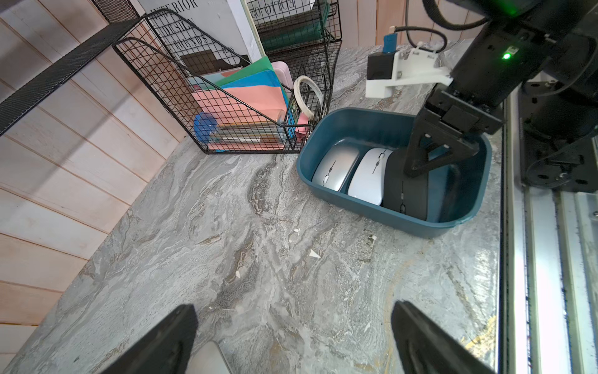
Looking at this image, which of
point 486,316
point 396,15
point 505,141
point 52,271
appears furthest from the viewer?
point 396,15

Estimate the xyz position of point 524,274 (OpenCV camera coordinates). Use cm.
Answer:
(27.4, 9.2, 24.8)

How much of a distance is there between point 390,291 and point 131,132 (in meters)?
0.63

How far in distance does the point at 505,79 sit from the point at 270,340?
37.3 centimetres

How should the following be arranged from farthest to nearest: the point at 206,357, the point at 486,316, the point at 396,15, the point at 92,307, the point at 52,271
1. the point at 396,15
2. the point at 52,271
3. the point at 92,307
4. the point at 206,357
5. the point at 486,316

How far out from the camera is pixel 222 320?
1.033 feet

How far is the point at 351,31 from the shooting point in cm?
59.0

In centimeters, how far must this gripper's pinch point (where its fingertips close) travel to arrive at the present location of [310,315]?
22.0

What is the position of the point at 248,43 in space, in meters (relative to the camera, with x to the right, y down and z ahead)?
(-0.083, -0.252, 0.383)

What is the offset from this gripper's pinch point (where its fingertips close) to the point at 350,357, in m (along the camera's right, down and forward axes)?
(0.068, 0.137, 0.157)

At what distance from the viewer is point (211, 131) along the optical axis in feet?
1.65

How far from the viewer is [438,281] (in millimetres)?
265

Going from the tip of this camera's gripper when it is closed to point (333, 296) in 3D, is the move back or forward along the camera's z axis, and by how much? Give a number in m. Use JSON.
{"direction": "forward", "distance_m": 0.194}

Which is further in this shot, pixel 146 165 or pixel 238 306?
pixel 146 165

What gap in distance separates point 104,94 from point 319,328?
0.61 metres

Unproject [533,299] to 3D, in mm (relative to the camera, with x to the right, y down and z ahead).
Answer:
(268, 113, 233)

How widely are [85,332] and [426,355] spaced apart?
54.3 cm

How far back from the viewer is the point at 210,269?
0.36 meters

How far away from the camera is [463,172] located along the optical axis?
306mm

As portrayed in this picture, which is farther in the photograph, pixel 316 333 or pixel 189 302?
pixel 189 302

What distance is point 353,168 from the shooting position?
1.219 ft

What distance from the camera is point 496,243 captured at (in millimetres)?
267

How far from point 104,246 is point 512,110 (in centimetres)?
83.0

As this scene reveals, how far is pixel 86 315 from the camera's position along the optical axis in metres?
0.39

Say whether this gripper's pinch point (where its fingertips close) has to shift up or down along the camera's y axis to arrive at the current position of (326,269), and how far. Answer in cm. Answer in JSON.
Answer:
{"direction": "down", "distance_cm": 5.8}

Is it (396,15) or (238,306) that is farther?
(396,15)

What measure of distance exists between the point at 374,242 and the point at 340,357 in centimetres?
14.5
